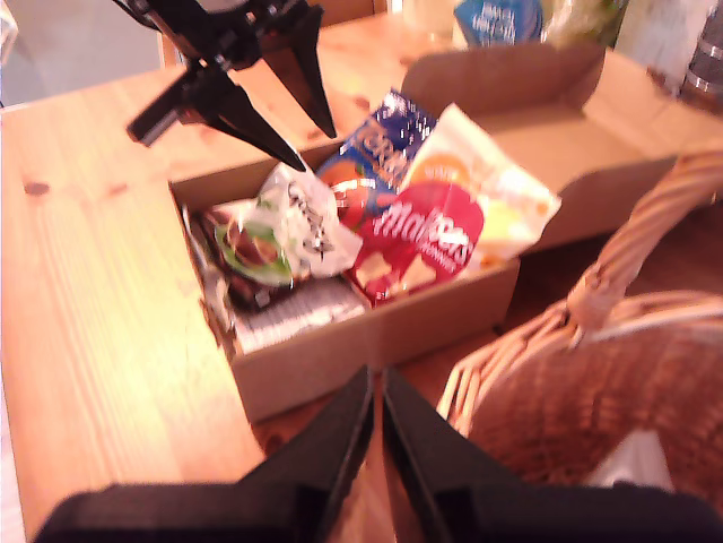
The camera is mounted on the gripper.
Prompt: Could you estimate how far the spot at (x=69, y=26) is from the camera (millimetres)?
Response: 1526 mm.

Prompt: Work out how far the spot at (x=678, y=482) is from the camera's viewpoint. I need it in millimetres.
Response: 290 mm.

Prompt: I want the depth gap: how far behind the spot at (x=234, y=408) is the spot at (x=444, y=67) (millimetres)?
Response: 114 mm.

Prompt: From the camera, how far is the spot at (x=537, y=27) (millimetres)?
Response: 568 mm.

